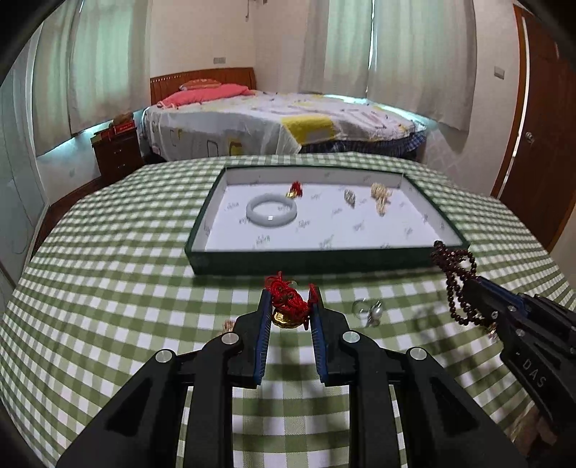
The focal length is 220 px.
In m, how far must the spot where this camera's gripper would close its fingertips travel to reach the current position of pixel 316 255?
0.08

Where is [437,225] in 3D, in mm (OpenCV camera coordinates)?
(220, -23, 279)

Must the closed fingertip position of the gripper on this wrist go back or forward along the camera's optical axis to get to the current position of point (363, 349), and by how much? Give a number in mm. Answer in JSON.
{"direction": "back", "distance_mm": 61}

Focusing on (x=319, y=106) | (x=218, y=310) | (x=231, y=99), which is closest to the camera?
(x=218, y=310)

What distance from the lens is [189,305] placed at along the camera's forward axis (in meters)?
0.18

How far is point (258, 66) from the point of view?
7.062ft

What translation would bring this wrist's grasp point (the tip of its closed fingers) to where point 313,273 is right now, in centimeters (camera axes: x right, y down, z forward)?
(2.2, -0.3, 8.9)

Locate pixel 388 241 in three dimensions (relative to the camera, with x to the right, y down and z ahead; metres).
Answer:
(0.125, 0.000, 0.264)

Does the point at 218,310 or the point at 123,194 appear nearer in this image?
the point at 218,310

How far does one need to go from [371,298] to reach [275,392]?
124mm

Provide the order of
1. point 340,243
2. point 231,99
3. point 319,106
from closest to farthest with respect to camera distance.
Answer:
point 340,243
point 319,106
point 231,99

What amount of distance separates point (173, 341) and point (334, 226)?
0.23 metres

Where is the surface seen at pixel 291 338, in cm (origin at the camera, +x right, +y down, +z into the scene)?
(0.0, 7.9, 16.7)

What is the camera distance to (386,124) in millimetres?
1054

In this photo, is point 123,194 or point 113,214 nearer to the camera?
point 113,214

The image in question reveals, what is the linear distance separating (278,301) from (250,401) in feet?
0.28

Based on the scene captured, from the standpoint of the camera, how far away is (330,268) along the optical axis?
0.21 meters

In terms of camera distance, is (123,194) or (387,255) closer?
(387,255)

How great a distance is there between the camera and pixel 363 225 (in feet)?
0.94

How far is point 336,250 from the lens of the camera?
0.645ft

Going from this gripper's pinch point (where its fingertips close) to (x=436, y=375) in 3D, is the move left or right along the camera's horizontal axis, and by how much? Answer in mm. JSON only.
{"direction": "right", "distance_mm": 48}

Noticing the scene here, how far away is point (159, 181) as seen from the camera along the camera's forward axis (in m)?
0.39

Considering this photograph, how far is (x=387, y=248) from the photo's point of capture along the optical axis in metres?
0.20

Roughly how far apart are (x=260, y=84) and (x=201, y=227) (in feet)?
9.38

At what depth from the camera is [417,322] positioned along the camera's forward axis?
0.18 m

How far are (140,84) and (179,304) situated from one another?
2.40 meters

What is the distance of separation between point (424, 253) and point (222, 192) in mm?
295
